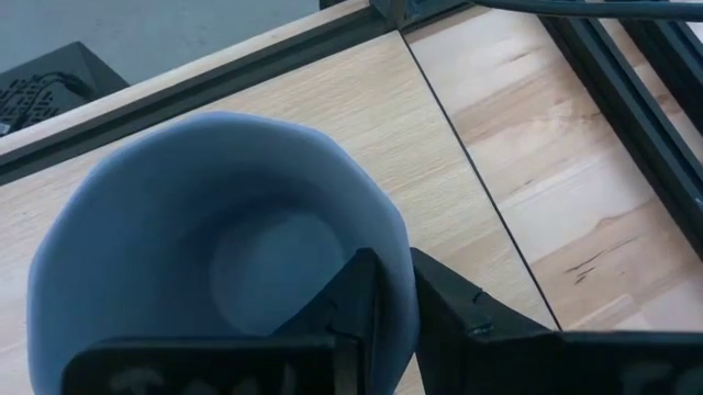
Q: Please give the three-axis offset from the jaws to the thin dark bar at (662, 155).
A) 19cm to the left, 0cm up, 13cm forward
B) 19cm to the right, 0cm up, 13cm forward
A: B)
